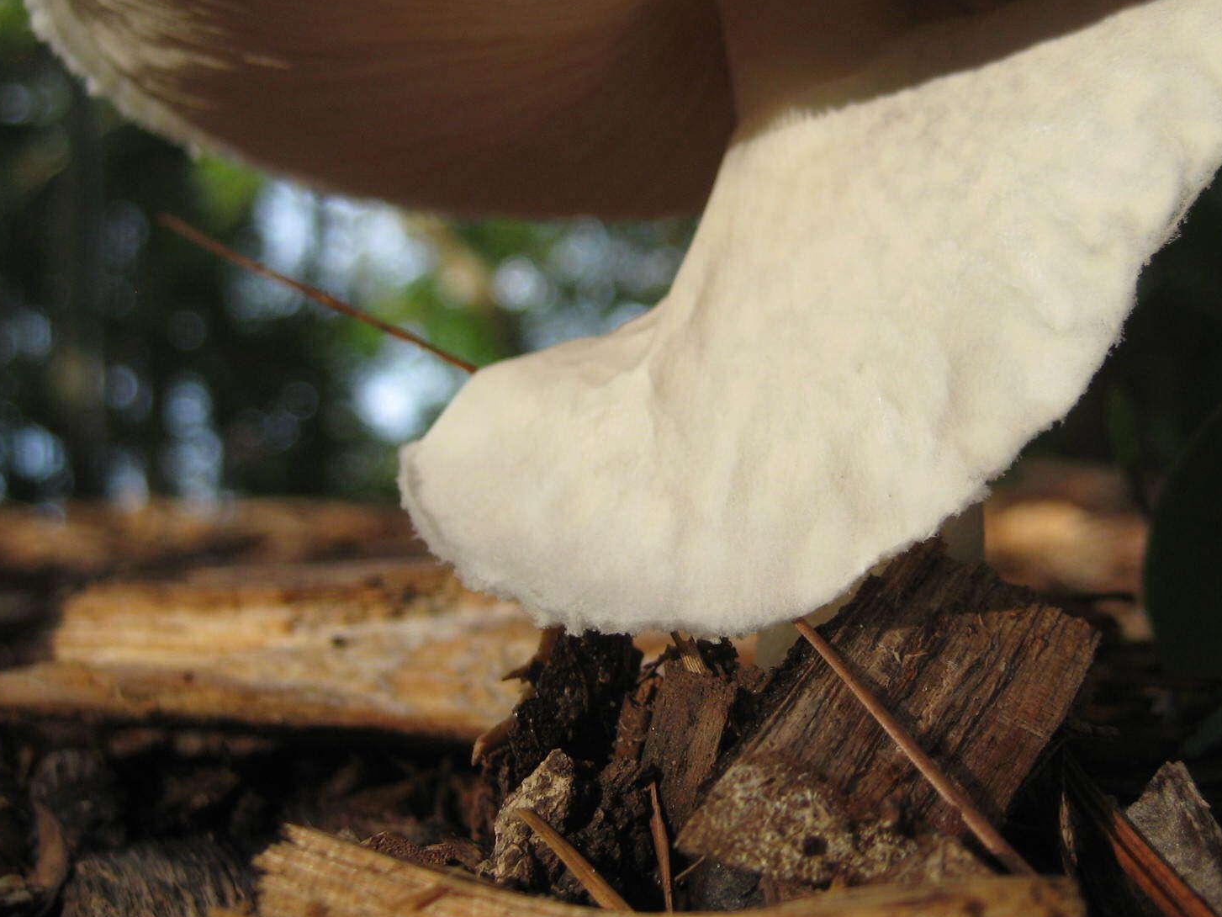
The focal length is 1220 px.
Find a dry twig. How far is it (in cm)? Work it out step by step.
Pixel: (919, 755)
Endpoints: (795, 620), (1026, 875)
Apparent span = sqrt((1026 - 795)^2 + (875 - 620)^2) = 344 px
True span: about 2.2 cm
Distance = focal length * true span / apparent span = 1220 * 2.2 / 344 = 7.8 cm
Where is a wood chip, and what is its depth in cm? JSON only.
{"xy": [280, 651], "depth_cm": 13.1}
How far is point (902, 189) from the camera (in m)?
0.09
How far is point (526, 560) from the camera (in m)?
0.09
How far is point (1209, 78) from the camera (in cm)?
7.8
